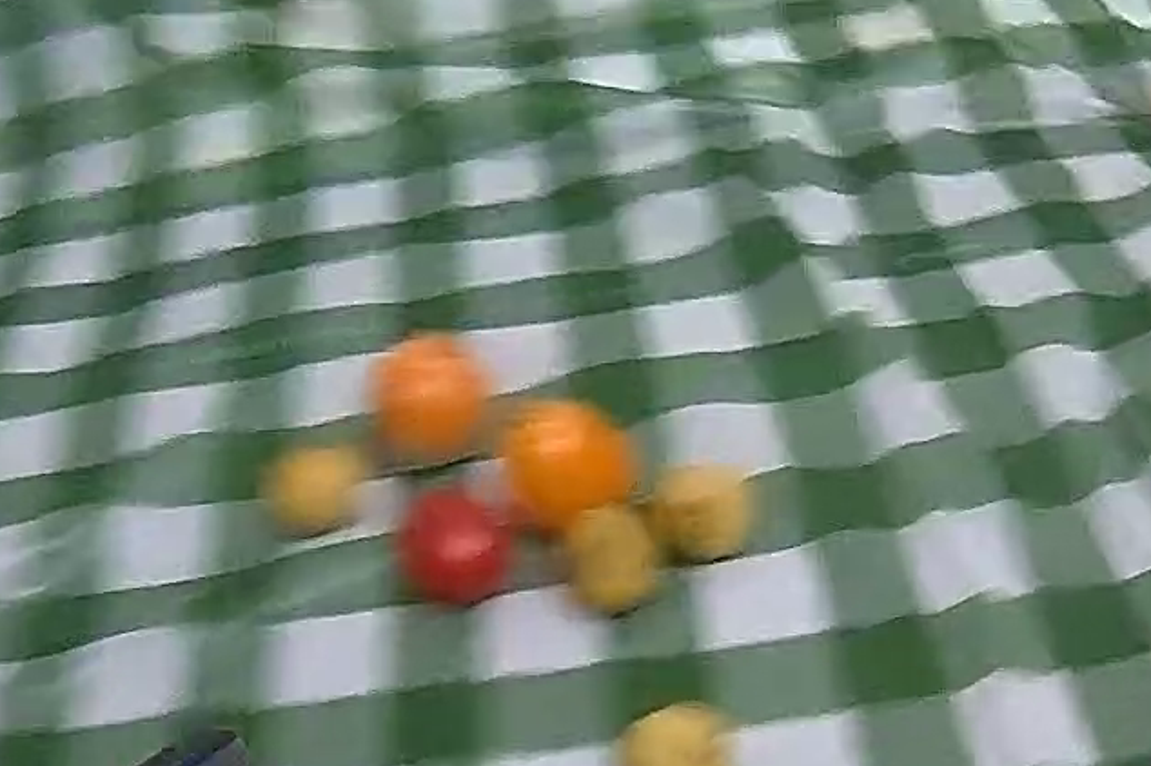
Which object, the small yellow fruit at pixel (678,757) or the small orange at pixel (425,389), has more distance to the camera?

The small orange is the farther one.

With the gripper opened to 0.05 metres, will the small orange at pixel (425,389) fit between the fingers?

yes

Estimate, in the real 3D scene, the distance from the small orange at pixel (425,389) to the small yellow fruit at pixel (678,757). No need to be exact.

Estimated: 15 centimetres.

